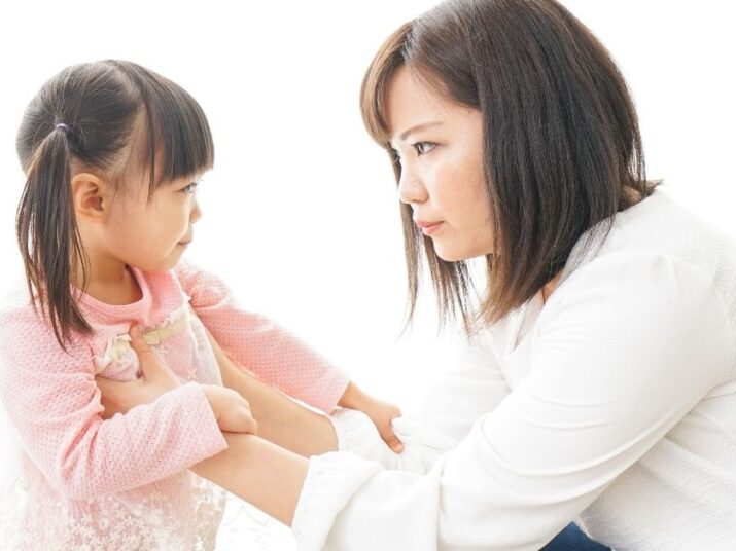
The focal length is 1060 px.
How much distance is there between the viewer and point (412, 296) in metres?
1.45

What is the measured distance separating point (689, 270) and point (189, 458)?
1.92 ft

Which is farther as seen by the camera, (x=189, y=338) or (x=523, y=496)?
(x=189, y=338)

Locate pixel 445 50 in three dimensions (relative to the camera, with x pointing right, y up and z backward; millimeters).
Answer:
(87, 254, -1207)

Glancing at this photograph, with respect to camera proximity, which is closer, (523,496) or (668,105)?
(523,496)

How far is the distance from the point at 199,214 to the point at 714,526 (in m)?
0.73

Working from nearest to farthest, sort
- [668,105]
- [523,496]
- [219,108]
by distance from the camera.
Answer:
[523,496] → [219,108] → [668,105]

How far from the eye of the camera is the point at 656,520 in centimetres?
126

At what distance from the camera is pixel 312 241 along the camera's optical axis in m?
2.07

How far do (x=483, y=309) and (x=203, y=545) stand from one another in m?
0.48

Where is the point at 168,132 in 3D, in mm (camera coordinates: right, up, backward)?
(-240, 172, -1269)

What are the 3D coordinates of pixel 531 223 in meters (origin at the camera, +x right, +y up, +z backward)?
(0.19, 0.06, -1.21)

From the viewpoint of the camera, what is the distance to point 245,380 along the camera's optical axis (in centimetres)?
150

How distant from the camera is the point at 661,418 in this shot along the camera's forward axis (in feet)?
3.80

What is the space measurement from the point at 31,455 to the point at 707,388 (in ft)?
2.51

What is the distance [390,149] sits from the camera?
1366 mm

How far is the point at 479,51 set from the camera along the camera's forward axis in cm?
118

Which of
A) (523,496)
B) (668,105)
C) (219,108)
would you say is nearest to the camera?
(523,496)

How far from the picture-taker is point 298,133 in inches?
79.7

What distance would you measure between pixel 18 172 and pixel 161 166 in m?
0.66

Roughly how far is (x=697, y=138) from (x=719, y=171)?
9 cm

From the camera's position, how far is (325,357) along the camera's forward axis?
1.59 m
